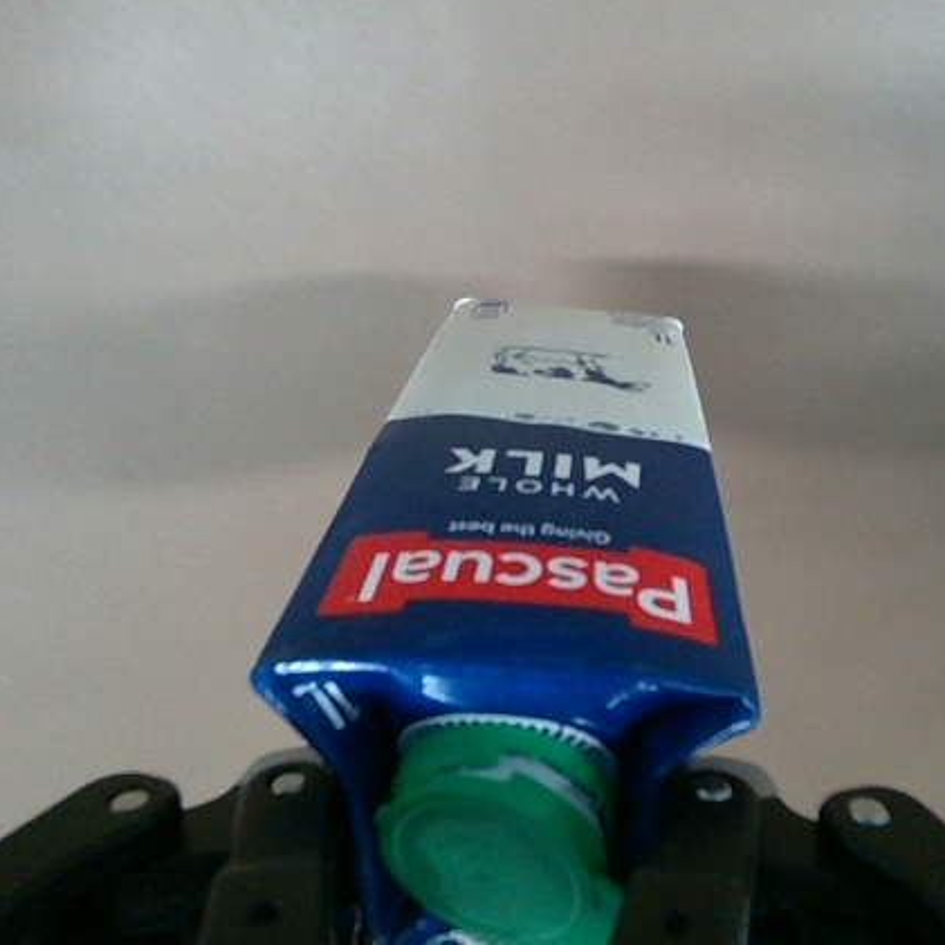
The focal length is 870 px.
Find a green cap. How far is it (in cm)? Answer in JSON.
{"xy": [492, 820], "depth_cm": 10.6}
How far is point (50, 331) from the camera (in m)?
0.404
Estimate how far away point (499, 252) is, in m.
0.393
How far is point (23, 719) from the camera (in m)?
0.482
